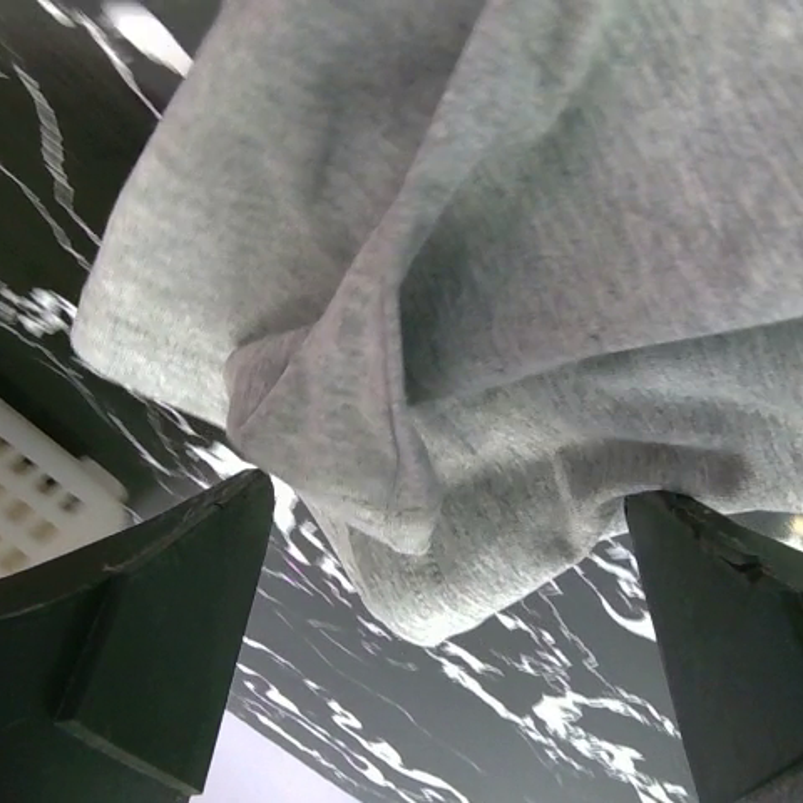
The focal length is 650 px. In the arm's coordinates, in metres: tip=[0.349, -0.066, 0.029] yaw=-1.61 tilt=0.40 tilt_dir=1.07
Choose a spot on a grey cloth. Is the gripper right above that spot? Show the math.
Grey cloth: at (494, 268)
Where the gripper would land: (449, 492)
Offset right in the picture ≈ 0.007 m
Offset up in the picture ≈ 0.056 m
Picture right, in the arm's axes = (cos(yaw), sin(yaw)) = (cos(-1.61), sin(-1.61)) = (-0.039, -0.999)
Picture up, in the arm's axes = (-sin(yaw), cos(yaw)) = (0.999, -0.039)
Move = offset right × picture right + offset up × picture up = 0.007 × (-0.039, -0.999) + 0.056 × (0.999, -0.039) = (0.056, -0.009) m
New position = tip + move = (0.349, -0.066) + (0.056, -0.009) = (0.405, -0.075) m
Length of the move = √(0.056² + (-0.009)²) = 0.057 m
Lined up (within 0.02 m)? 0.057 ≥ 0.02, so no
